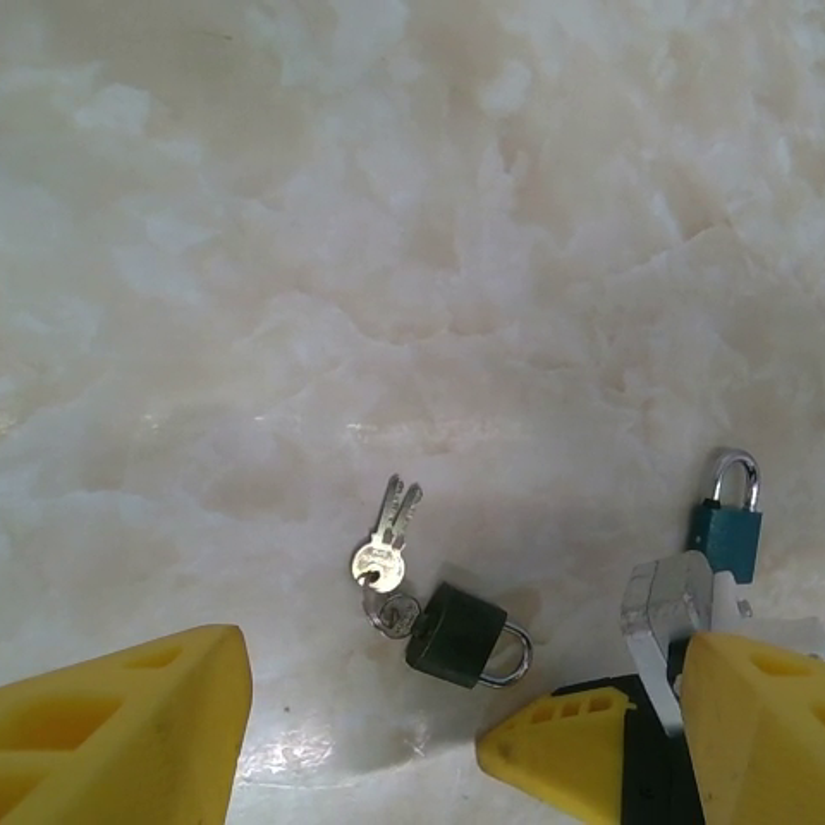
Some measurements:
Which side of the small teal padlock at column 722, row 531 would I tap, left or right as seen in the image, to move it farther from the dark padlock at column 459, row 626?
Left.
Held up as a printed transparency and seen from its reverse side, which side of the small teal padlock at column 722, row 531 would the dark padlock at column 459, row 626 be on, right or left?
Right.
